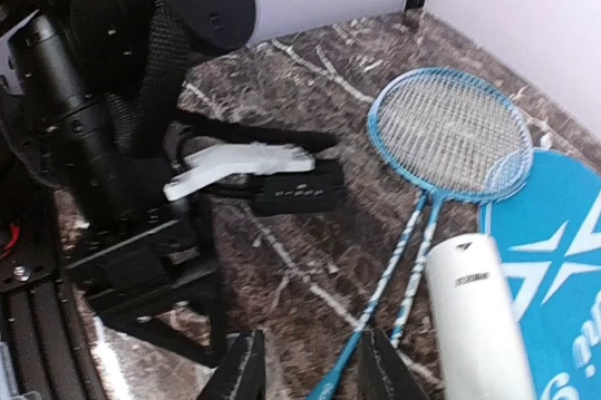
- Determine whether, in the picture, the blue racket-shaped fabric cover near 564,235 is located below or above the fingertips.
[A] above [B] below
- A
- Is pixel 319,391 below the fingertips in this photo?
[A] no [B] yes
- B
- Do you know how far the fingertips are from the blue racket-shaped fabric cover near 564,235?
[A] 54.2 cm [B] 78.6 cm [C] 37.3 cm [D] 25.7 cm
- C
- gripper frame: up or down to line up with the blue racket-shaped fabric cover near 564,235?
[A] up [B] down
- B
